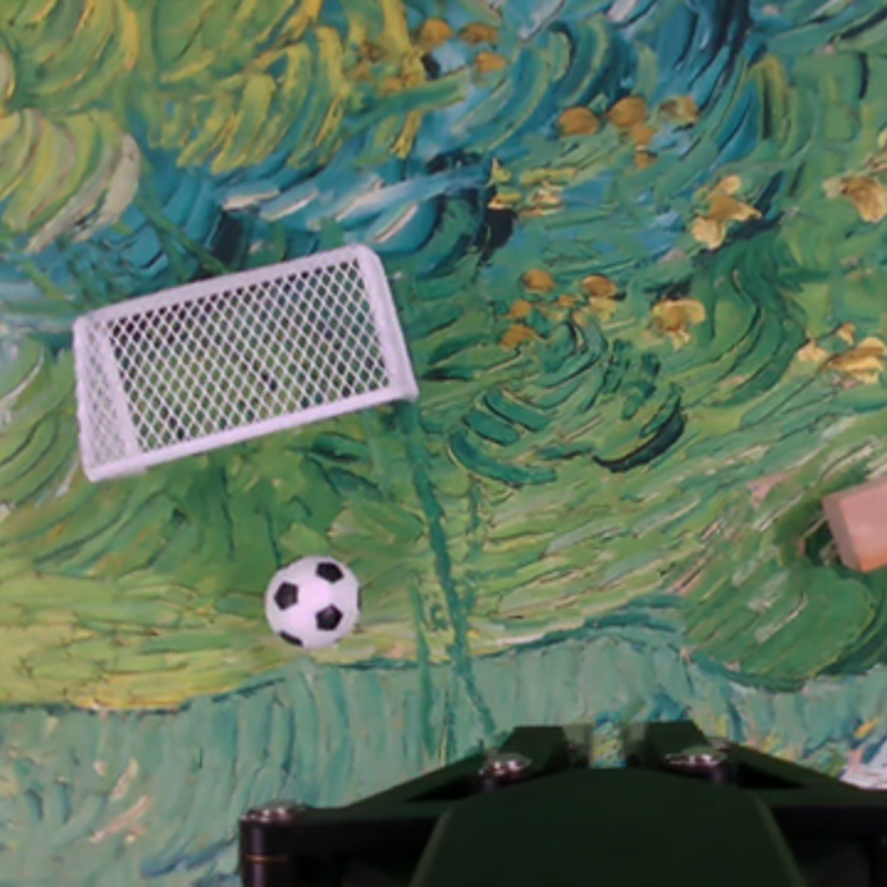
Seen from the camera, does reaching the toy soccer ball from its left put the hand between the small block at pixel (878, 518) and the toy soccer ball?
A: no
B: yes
A

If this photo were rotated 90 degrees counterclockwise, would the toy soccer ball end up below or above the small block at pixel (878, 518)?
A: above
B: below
B

